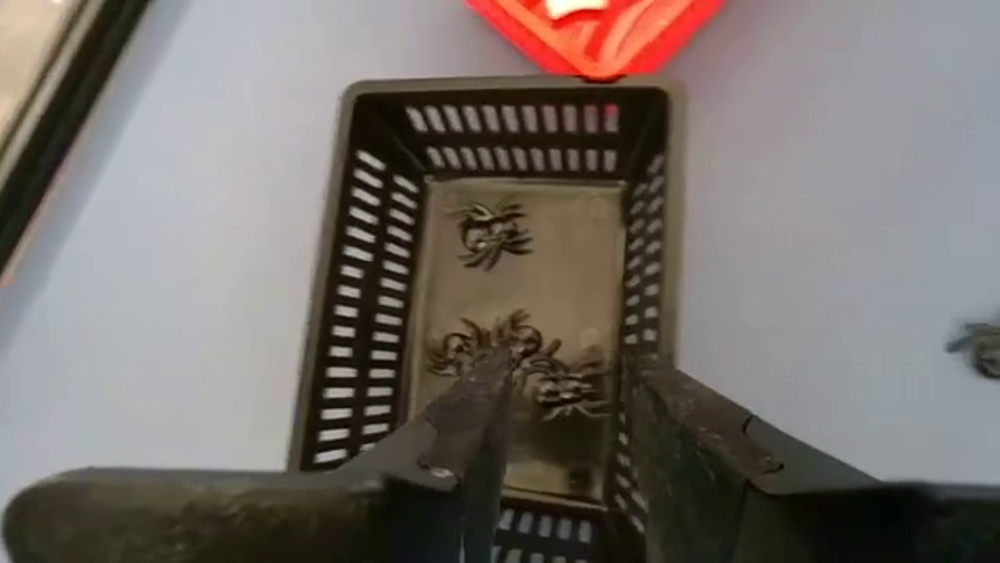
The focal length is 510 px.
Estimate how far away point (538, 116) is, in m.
0.173
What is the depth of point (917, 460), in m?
0.171
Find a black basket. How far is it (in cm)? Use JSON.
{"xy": [560, 130], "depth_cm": 17.8}
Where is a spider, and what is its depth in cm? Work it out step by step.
Pixel: (491, 233)
Endpoints: (461, 238), (526, 231)
Span in pixels = √((526 − 461)² + (238 − 231)²) = 65 px
Actual span ≈ 2.7 cm
Depth = focal length × actual span / span in pixels = 510 × 2.7 / 65 = 21.2 cm
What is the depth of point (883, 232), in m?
0.184
